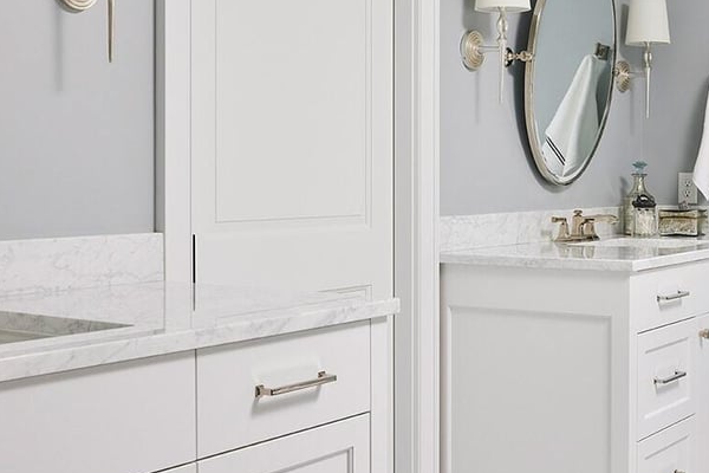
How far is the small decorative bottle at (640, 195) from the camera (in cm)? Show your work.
Endpoints: (641, 161), (641, 237)
Real size ≈ 26.8 cm
Size in the image = 237 − 161 = 76 px
Focal length ≈ 1150 px
Distance from the camera = focal length × real size / size in the image = 1150 × 26.8 / 76 = 405.5 cm
